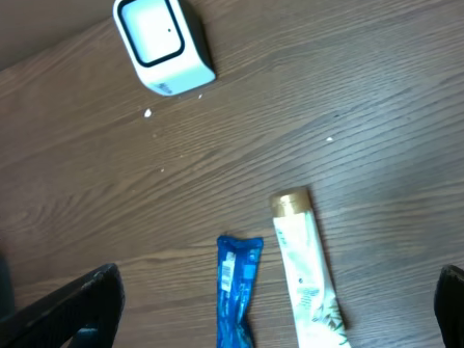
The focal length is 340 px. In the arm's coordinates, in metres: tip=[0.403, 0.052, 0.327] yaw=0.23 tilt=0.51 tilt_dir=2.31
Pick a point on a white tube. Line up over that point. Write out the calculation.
White tube: at (318, 320)
Spot straight below the gripper: (349, 190)
Gap right in the image ~ -0.033 m
Gap up in the image ~ -0.148 m
Image right, in the arm's axes = (cos(yaw), sin(yaw)) = (cos(0.23), sin(0.23)) = (0.974, 0.228)
Image up, in the arm's axes = (-sin(yaw), cos(yaw)) = (-0.228, 0.974)
Move = gap right * image right + gap up * image up = -0.033 * (0.974, 0.228) + (-0.148) * (-0.228, 0.974) = (0.002, -0.152) m
New position = tip + move = (0.403, 0.052) + (0.002, -0.152) = (0.405, -0.100) m
Length of the move = sqrt(0.002**2 + (-0.152)**2) = 0.152 m
Lined up before the move (within 0.02 m)? 0.152 >= 0.02, so no
